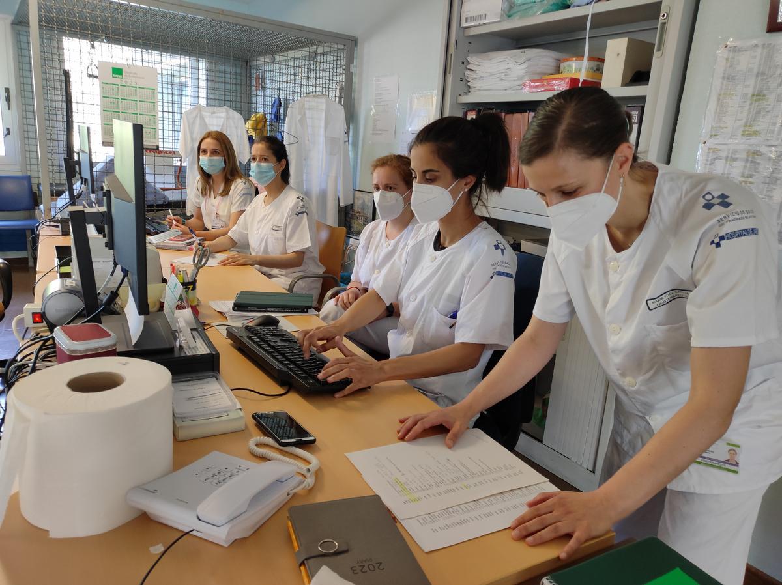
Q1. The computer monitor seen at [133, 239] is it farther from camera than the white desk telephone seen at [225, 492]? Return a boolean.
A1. true

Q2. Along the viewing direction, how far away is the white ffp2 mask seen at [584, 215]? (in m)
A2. 1.254 meters

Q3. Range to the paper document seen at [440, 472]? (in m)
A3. 1.145 meters

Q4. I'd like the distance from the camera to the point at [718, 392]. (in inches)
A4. 42.3 inches

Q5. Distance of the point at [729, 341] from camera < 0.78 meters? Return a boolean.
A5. false

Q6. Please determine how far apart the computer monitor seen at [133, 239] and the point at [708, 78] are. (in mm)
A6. 1376 millimeters

